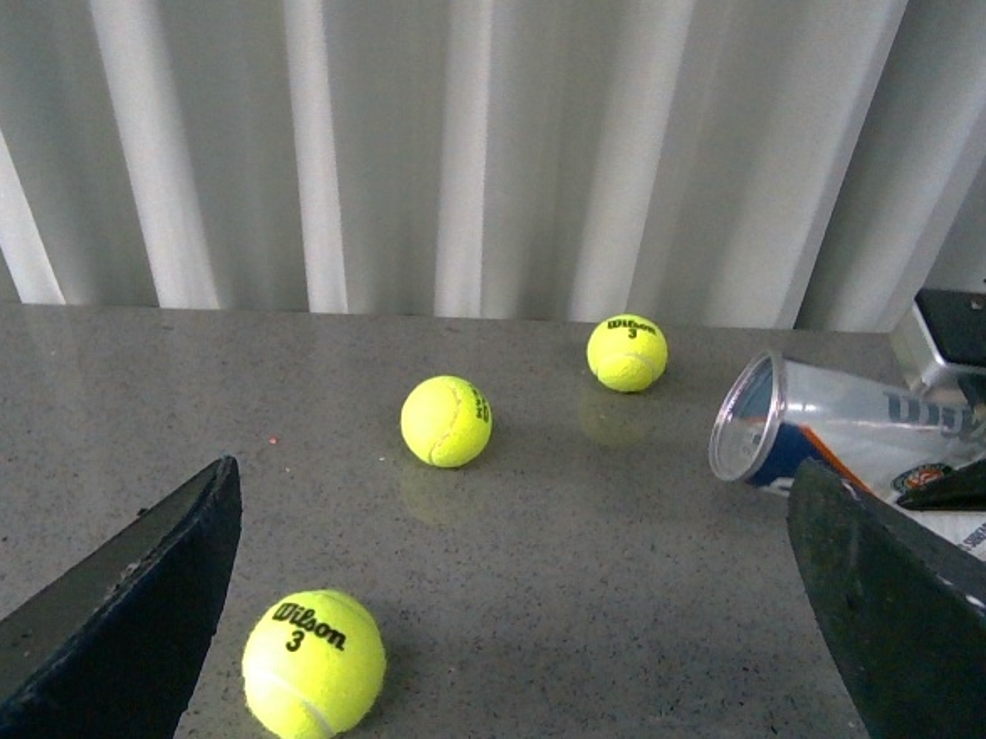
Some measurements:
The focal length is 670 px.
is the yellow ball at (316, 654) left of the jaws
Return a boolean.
true
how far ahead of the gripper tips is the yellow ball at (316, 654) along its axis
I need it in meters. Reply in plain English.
0.12 meters forward.
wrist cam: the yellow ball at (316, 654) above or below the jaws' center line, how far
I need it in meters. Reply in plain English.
Shift 0.20 meters down to line up.
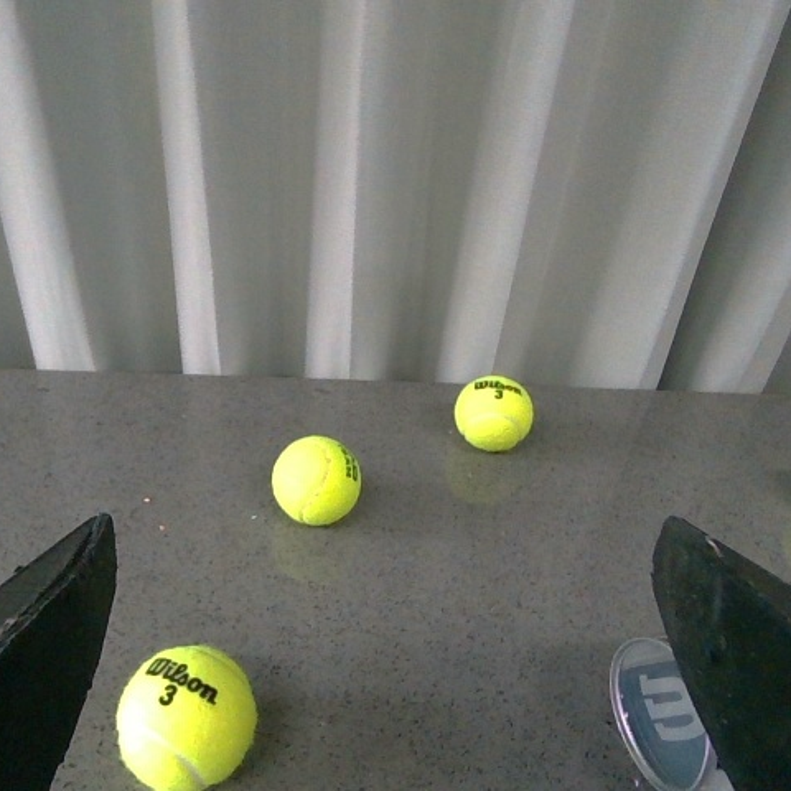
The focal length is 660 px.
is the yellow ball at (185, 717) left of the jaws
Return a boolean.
true
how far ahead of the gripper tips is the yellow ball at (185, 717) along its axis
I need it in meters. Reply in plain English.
0.11 meters forward.
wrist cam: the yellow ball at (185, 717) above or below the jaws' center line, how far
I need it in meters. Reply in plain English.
Shift 0.21 meters down to line up.
